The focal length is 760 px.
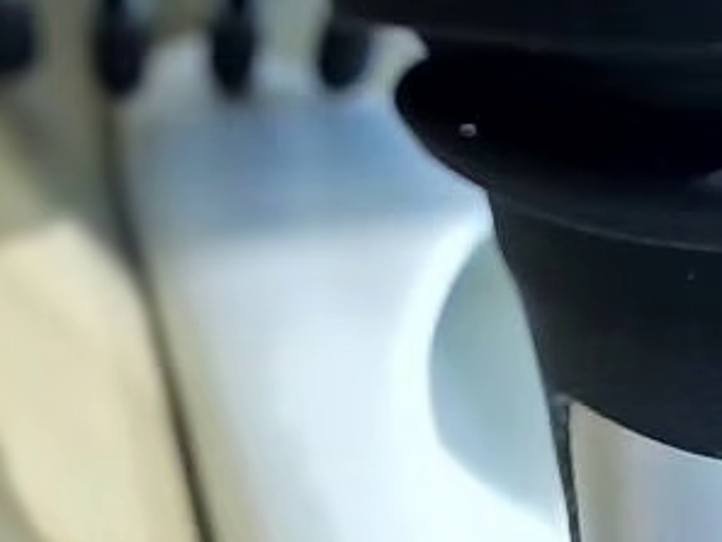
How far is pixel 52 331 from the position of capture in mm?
149

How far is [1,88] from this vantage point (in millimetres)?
157

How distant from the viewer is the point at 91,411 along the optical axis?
15.2 cm

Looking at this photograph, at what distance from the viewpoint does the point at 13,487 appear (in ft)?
0.428

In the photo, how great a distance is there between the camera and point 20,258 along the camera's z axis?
0.148 metres
